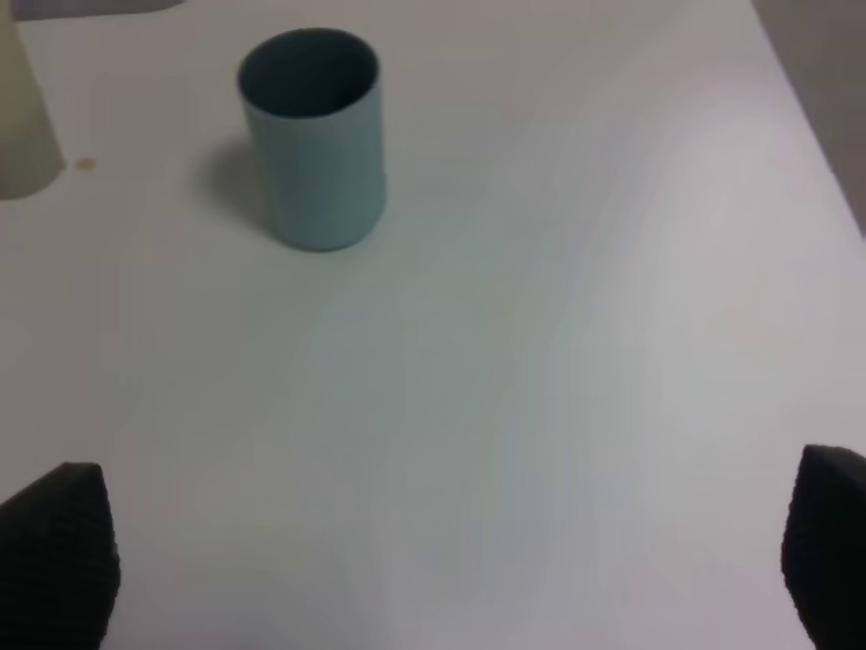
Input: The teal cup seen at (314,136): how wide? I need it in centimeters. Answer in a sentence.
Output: From the image, the width of the teal cup seen at (314,136) is estimated at 6.7 cm.
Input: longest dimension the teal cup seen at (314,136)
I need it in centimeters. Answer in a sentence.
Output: At its longest, the teal cup seen at (314,136) measures roughly 11.3 cm.
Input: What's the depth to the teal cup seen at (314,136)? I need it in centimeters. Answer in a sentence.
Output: The distance between the lens and the teal cup seen at (314,136) is 38.1 cm.
